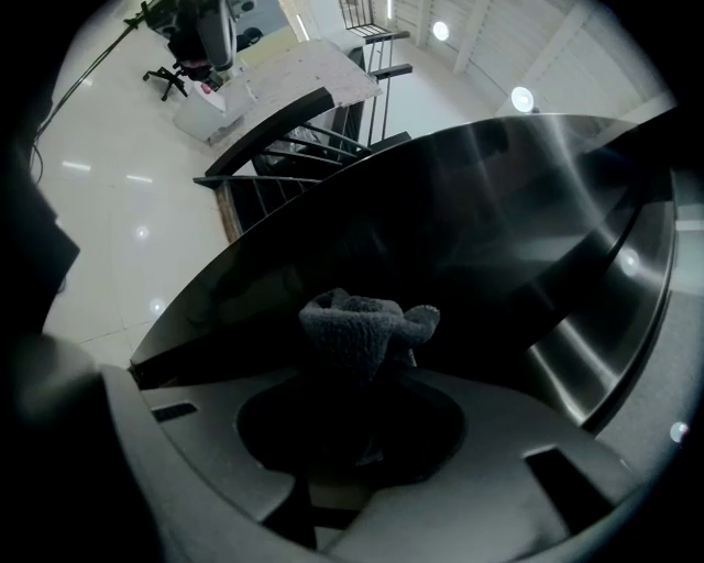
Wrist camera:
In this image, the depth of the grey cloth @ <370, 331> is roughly 0.08 meters.
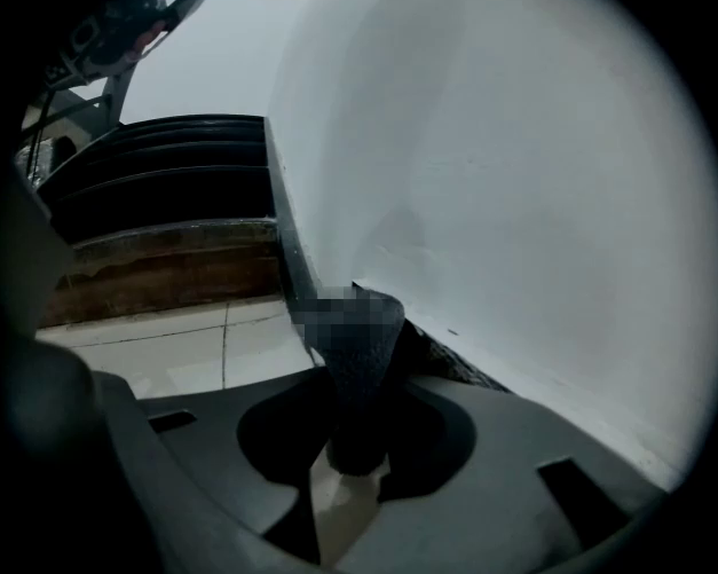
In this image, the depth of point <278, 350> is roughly 0.23 meters.
